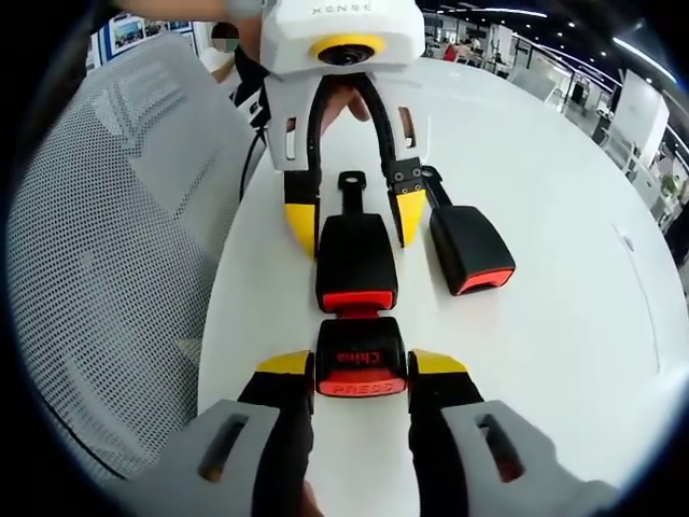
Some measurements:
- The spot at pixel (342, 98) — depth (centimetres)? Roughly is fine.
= 13
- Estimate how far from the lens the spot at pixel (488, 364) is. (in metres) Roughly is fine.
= 0.13
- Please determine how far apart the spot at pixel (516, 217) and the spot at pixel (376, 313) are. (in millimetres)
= 202
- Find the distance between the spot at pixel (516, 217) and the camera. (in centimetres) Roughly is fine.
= 21
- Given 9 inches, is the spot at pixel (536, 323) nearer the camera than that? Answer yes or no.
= yes
